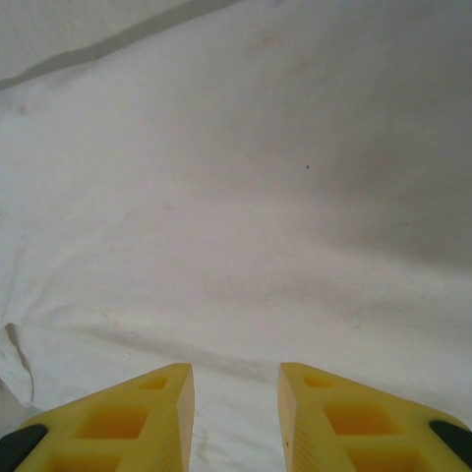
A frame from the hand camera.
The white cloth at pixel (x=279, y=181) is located 6.1 centimetres from the end effector's fingertips.
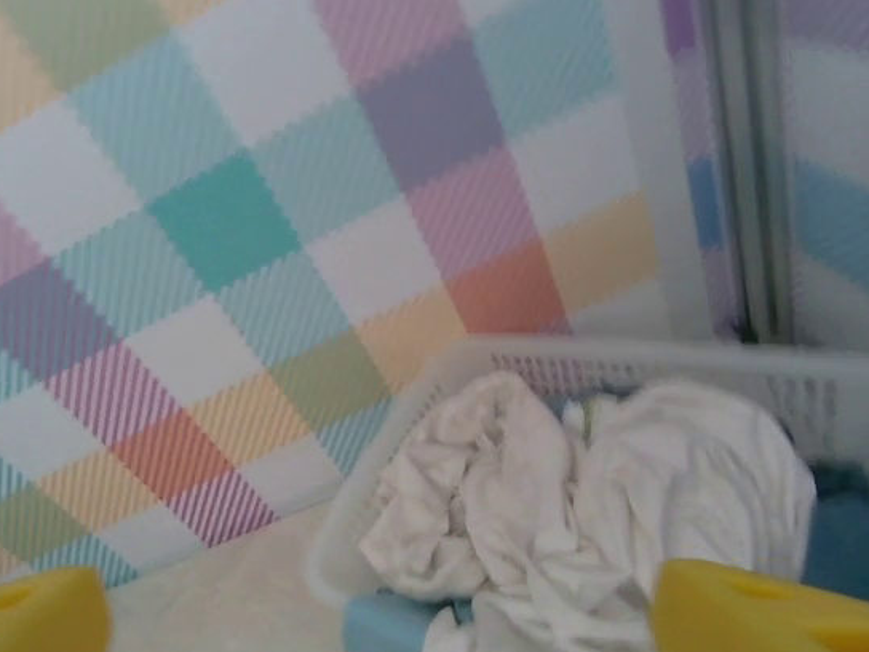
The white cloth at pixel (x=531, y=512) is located 32.7 centimetres from the end effector's fingertips.
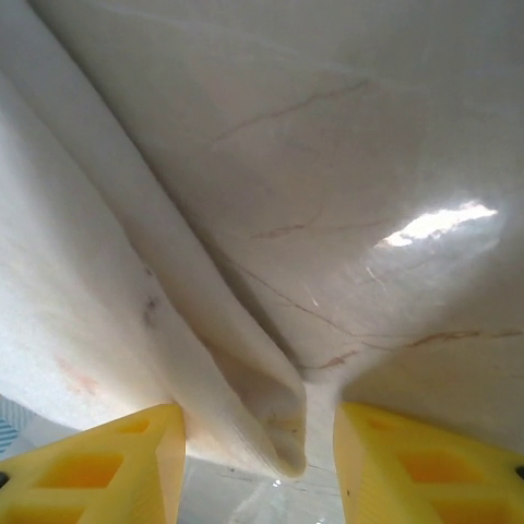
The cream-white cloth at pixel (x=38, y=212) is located 6.1 centimetres from the end effector's fingertips.
